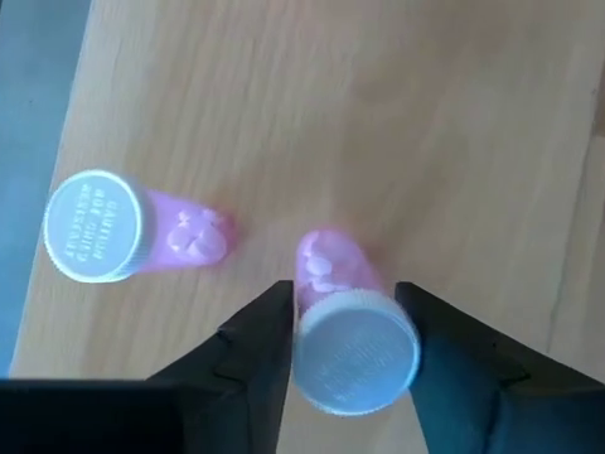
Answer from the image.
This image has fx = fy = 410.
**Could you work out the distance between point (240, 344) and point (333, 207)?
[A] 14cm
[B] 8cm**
B

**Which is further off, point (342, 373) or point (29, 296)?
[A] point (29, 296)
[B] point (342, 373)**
A

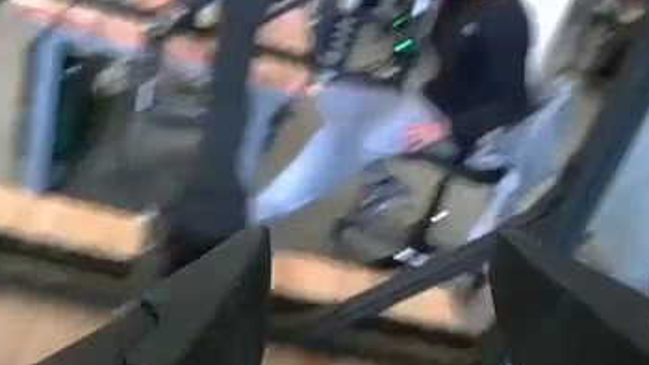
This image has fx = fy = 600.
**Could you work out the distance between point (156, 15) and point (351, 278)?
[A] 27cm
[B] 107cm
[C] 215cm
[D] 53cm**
B

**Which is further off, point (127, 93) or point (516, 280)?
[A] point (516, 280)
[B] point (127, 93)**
B

